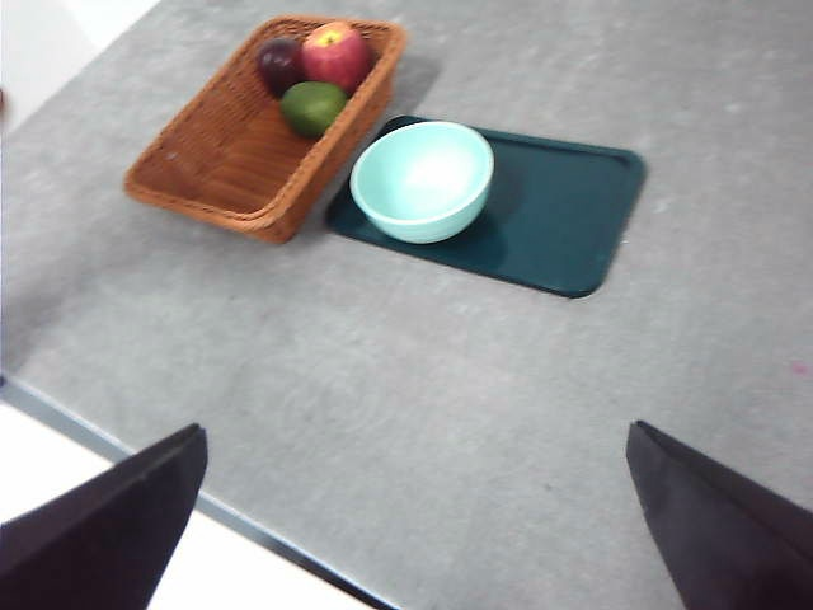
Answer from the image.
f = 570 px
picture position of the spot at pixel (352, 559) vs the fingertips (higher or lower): Lower
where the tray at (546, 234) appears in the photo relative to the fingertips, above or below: Above
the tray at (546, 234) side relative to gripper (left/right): Right
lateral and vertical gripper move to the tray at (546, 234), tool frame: Right 0.11 metres, then down 0.05 metres
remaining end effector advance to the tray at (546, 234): 0.37 metres
